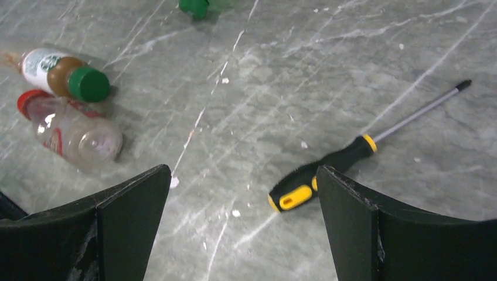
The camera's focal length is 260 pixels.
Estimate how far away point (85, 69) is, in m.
0.288
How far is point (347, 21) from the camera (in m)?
0.258
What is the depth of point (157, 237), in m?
0.270
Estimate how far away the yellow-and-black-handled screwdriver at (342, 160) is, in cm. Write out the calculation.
Real size: about 20.1 cm
Edges: (270, 204), (470, 84)
Apparent size = sqrt((470 - 270)^2 + (204 - 84)^2) = 233 px
Depth = focal length * real size / apparent size = 260 * 20.1 / 233 = 22.4 cm
